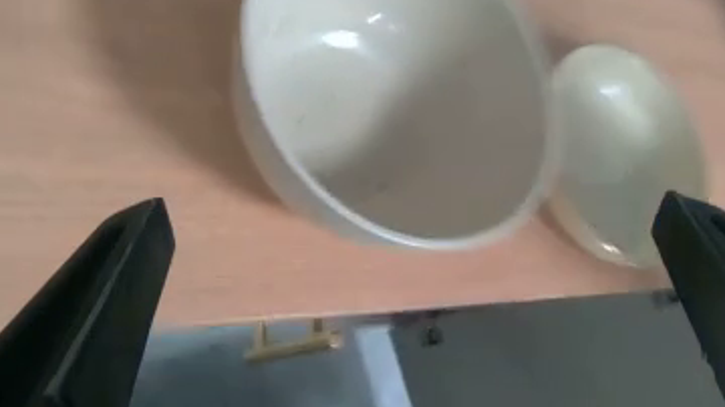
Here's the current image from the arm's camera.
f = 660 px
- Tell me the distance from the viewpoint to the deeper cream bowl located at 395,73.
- It's 32.0 cm away.
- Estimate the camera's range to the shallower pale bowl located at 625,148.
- That's 43.0 cm.
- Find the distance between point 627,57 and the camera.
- About 42.0 cm.
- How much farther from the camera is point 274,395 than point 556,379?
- 26.5 cm farther.
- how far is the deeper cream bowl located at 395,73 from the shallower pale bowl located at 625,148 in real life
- About 19.3 cm.
